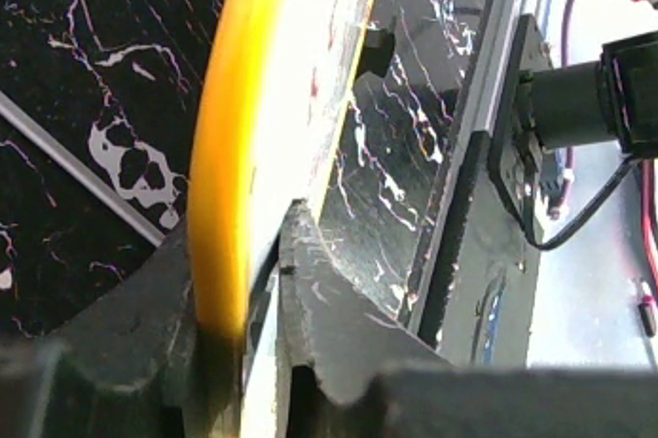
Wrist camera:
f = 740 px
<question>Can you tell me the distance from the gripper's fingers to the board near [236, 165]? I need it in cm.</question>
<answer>7.4</answer>
